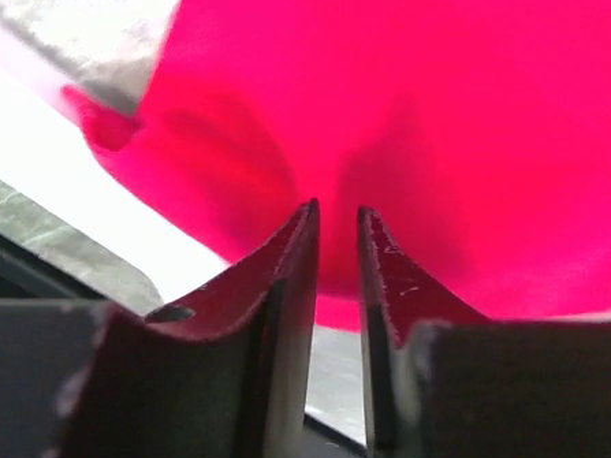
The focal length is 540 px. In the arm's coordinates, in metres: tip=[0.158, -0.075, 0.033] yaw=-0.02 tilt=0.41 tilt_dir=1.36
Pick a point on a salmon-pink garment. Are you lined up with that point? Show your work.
Salmon-pink garment: pixel (507, 36)
Where the gripper would land: (335, 182)
Offset right in the image ≈ 0.046 m
Offset up in the image ≈ 0.047 m
Image right, in the arm's axes = (cos(yaw), sin(yaw)) = (cos(-0.02), sin(-0.02)) = (1.000, -0.020)
Image up, in the arm's axes = (-sin(yaw), cos(yaw)) = (0.020, 1.000)
Move = offset right × image right + offset up × image up = 0.046 × (1.000, -0.020) + 0.047 × (0.020, 1.000) = (0.047, 0.046) m
New position = tip + move = (0.158, -0.075) + (0.047, 0.046) = (0.205, -0.029) m
Length of the move = √(0.047² + 0.046²) = 0.066 m
Lined up (within 0.02 m)? 0.066 ≥ 0.02, so no
